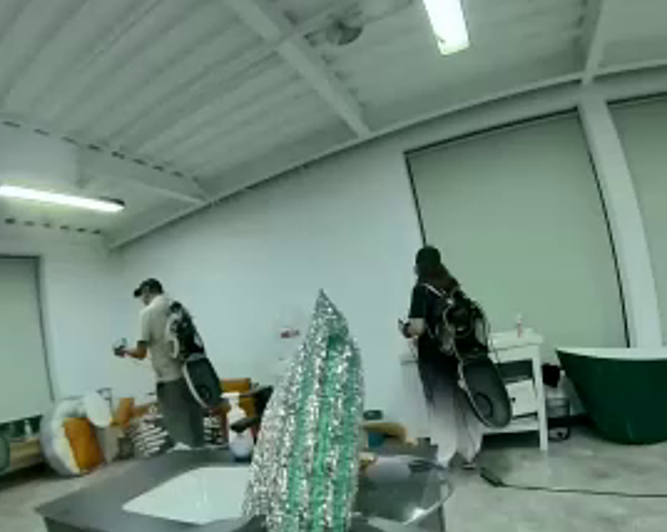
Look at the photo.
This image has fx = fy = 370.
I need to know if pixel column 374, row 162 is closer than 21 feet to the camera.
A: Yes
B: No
A

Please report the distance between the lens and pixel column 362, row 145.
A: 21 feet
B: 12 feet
B

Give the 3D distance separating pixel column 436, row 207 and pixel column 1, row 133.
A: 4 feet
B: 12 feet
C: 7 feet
B

